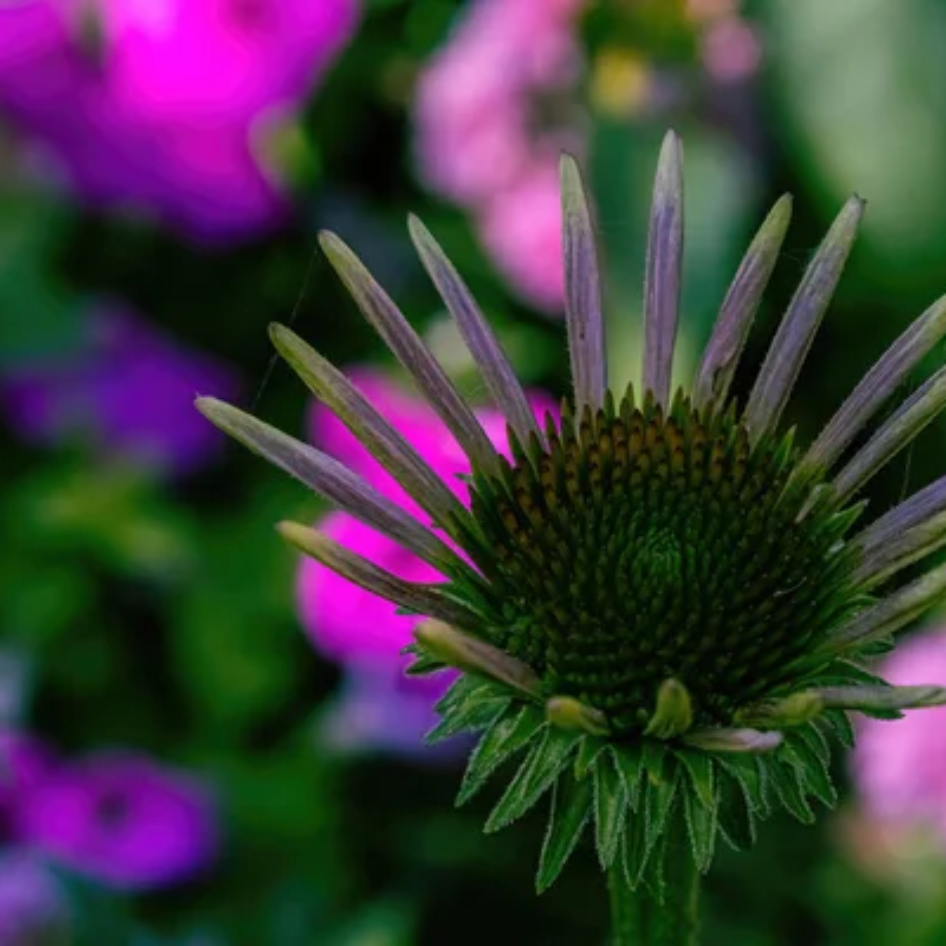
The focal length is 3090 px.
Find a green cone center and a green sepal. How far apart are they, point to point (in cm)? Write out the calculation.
Green cone center: pixel (658, 561), depth ≈ 20.8 cm
Green sepal: pixel (564, 826), depth ≈ 19.5 cm
Offset in the image plane ≈ 1.7 cm
Depth offset = 20.8 - 19.5 = 1.3 cm
Straight-line distance = √(offset in the image plane² + depth offset²) = √(1.7² + 1.3²) = 2.1 cm
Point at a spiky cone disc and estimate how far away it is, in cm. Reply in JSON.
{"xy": [653, 547], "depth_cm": 20.9}
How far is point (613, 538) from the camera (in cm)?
21.0
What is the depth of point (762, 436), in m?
0.212
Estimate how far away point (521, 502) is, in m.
0.209
